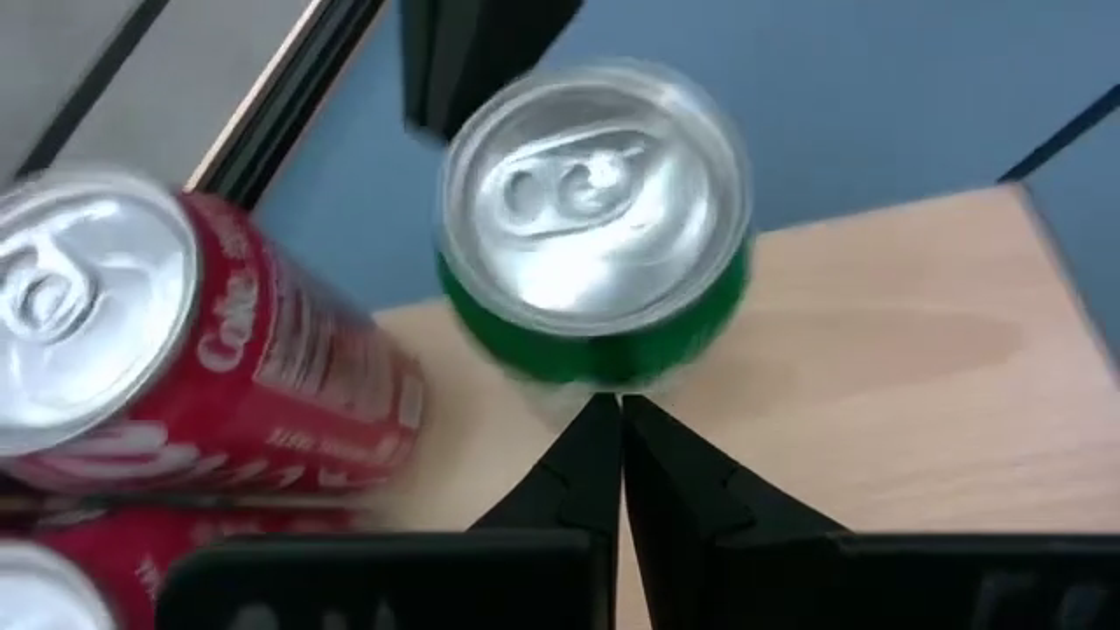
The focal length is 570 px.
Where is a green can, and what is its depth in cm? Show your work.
Pixel: (595, 221)
Edges: (588, 385), (598, 61)
Size in the image = √((598 - 588)² + (385 - 61)²) = 324 px
Real size ≈ 5.8 cm
Distance = focal length · real size / size in the image = 570 · 5.8 / 324 = 10.2 cm
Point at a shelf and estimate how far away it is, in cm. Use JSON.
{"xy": [877, 366], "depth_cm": 20.7}
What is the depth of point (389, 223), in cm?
29.3
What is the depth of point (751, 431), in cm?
20.1
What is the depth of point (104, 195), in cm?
10.3
